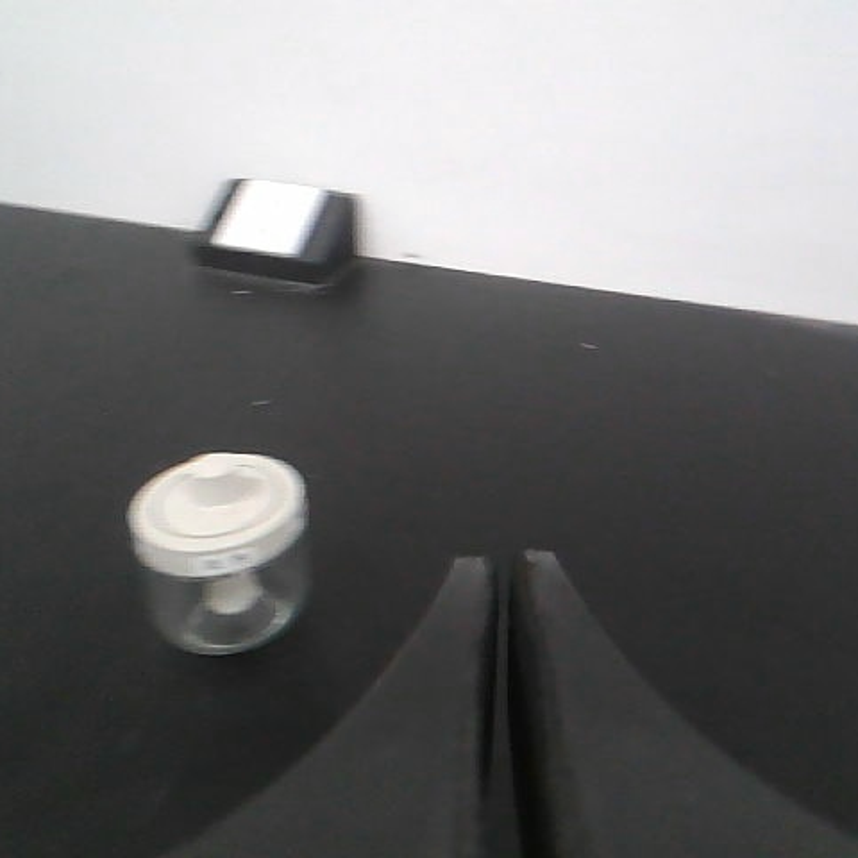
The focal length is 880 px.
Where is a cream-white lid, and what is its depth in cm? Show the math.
Pixel: (218, 513)
Edge pixels: (205, 454), (230, 572)
Span in the image = √((230 - 205)² + (572 - 454)²) = 121 px
True span ≈ 6.2 cm
Distance from the camera = focal length × true span / span in the image = 880 × 6.2 / 121 = 45.1 cm
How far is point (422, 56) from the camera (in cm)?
82.6
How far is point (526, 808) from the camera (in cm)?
8.4
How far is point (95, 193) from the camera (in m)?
1.020
